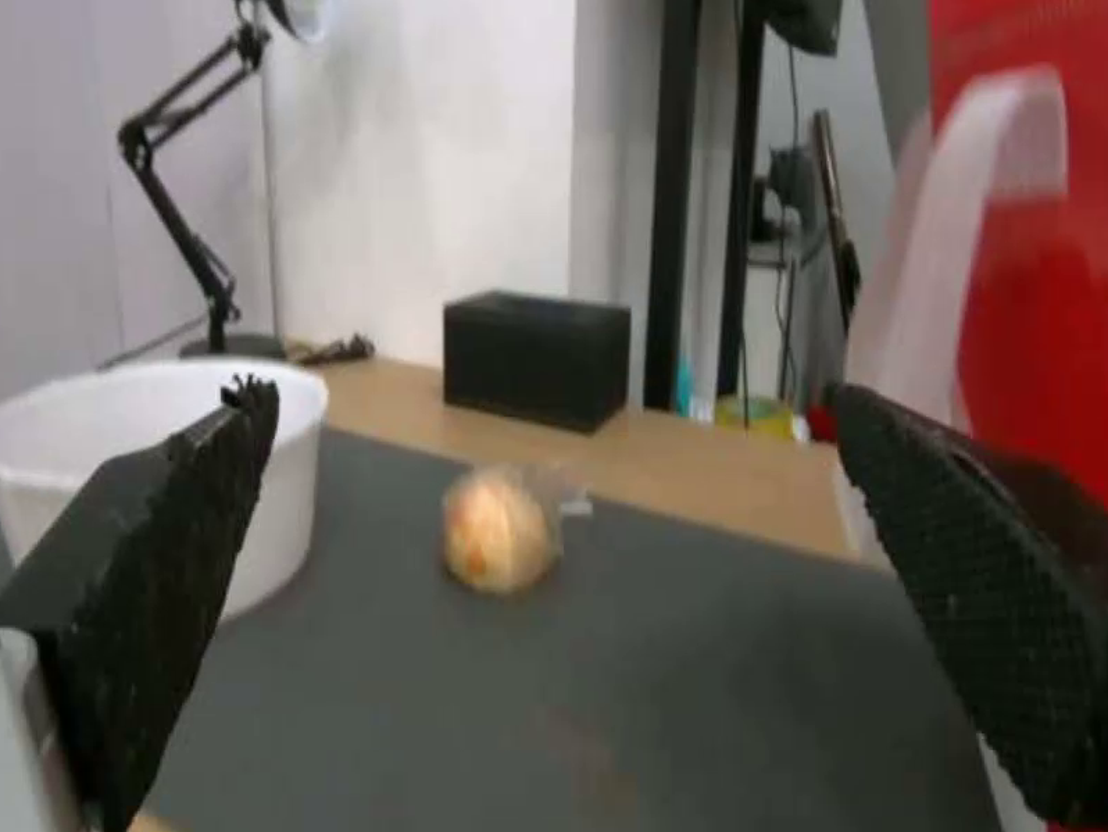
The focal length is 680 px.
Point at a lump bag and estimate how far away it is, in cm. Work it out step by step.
Position in the image: (503, 532)
Opposite edges: (443, 527), (561, 532)
Size in the image = √((561 - 443)² + (532 - 527)²) = 118 px
Real size ≈ 8.6 cm
Depth = focal length · real size / size in the image = 680 · 8.6 / 118 = 49.6 cm
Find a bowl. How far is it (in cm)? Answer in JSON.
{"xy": [95, 417], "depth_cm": 53.3}
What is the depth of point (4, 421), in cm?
46.0
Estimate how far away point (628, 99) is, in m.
0.97
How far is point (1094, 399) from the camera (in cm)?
17.5
